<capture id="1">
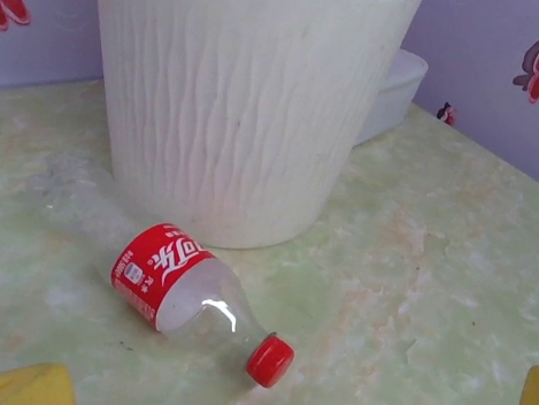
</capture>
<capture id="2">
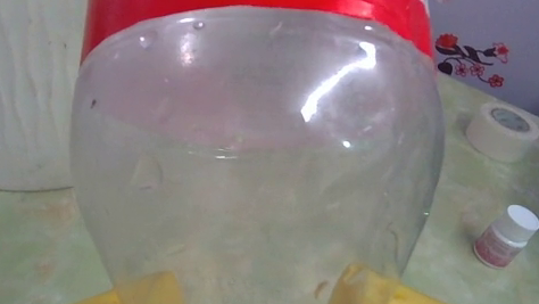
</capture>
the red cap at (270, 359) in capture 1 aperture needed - 1.1 inches
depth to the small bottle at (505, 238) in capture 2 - 13.8 inches
